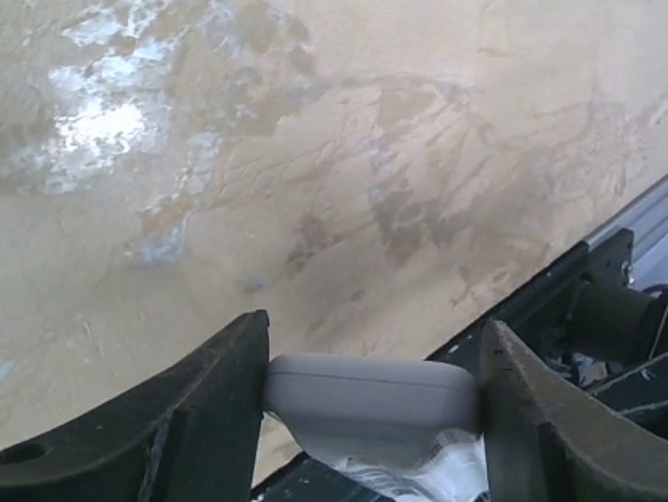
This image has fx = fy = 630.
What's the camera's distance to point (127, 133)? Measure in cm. 21.5 cm
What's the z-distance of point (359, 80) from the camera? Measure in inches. 10.8 in
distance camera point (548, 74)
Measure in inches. 14.9 in
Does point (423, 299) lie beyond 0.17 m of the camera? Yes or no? yes
